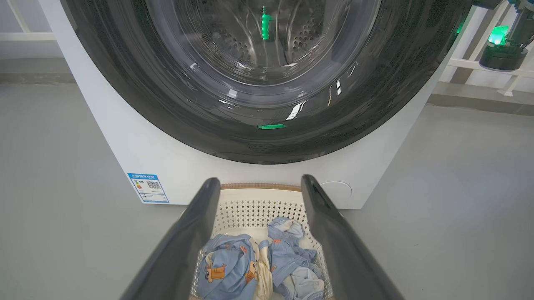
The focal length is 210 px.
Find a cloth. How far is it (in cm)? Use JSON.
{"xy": [301, 286], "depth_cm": 35.6}
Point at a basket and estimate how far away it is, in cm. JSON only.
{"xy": [253, 202], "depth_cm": 46.4}
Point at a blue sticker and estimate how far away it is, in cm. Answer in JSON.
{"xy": [145, 181], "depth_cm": 45.7}
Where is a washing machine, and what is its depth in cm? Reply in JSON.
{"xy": [245, 91], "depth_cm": 34.9}
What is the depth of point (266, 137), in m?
0.34
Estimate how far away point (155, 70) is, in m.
0.29
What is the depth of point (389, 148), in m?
0.41
